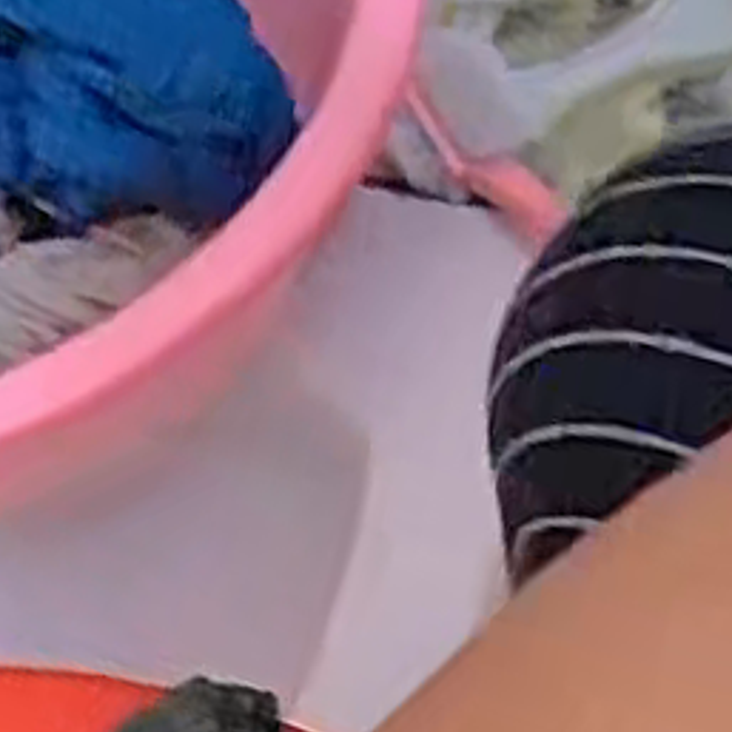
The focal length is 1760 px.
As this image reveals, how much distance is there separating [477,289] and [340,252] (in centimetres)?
5.4

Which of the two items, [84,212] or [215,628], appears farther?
[215,628]

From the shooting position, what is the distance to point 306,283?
2.206 ft

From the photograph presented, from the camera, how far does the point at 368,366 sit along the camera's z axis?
680 millimetres

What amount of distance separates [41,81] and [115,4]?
0.034 m

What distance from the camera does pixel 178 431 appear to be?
68.4cm

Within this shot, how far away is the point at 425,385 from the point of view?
68.5cm

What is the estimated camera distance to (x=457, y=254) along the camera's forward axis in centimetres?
66.7

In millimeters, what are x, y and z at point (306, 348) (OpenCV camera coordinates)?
(-23, -7, 679)

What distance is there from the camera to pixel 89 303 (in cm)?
60.8

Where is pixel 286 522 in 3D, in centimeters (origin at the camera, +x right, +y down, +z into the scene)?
(-3.1, 6.1, 69.2)

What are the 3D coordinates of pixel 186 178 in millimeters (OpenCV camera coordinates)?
(-59, -62, 581)

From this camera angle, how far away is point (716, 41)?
729mm

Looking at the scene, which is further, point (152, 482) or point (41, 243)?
point (152, 482)

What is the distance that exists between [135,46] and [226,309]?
0.107m

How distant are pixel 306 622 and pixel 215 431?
0.277 ft

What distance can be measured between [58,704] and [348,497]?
0.270m

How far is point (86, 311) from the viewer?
0.609 metres

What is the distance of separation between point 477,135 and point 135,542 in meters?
0.206

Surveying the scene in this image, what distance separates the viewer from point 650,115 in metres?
0.677

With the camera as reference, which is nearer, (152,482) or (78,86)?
(78,86)
